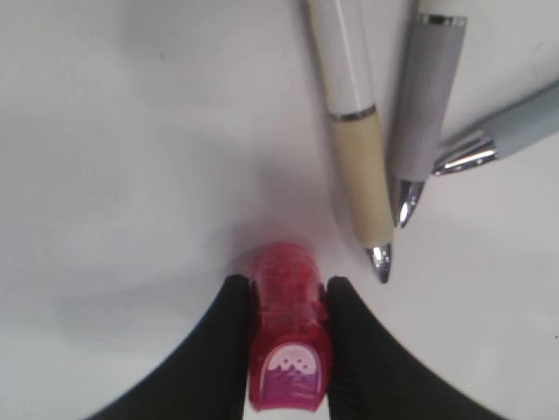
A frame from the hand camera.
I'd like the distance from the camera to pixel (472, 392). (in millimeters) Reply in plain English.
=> Roughly 167 mm from the viewpoint.
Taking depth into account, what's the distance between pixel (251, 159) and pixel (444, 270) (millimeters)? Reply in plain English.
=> They're about 74 mm apart.
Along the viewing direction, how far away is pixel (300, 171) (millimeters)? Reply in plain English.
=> The depth is 115 mm.
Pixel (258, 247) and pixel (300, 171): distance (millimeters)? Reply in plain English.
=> Roughly 25 mm.
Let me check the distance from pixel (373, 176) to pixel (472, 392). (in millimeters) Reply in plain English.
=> The distance is about 112 mm.
